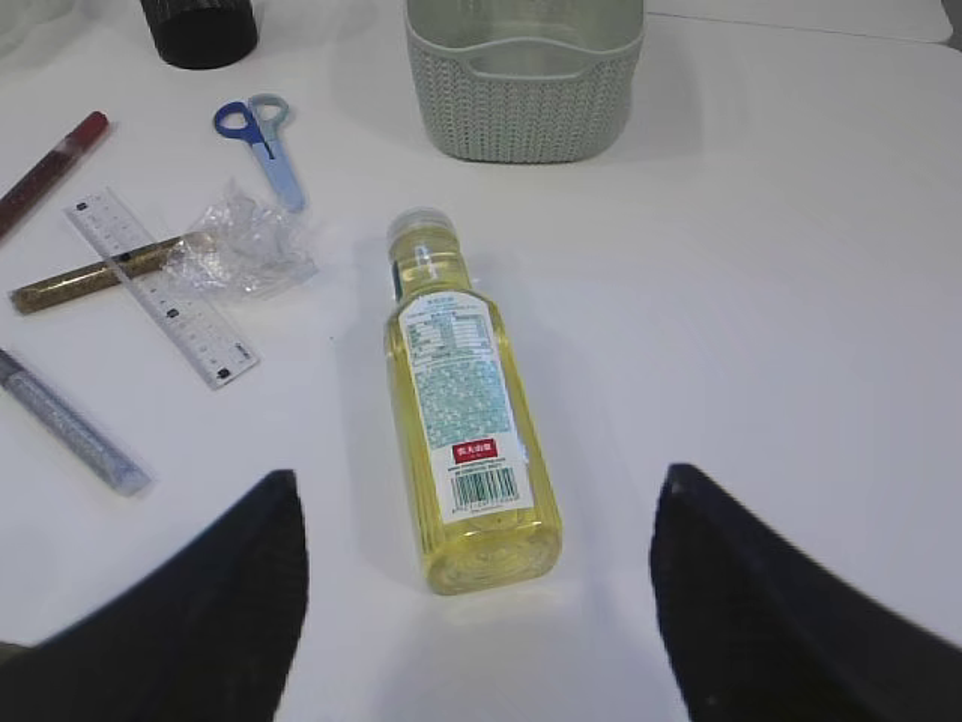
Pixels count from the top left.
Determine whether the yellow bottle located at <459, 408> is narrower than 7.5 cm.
Yes.
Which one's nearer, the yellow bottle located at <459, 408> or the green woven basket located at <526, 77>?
The yellow bottle.
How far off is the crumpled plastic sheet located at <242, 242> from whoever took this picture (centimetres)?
44.9 cm.
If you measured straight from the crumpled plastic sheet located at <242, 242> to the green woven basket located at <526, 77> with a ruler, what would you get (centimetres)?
19.8 cm.
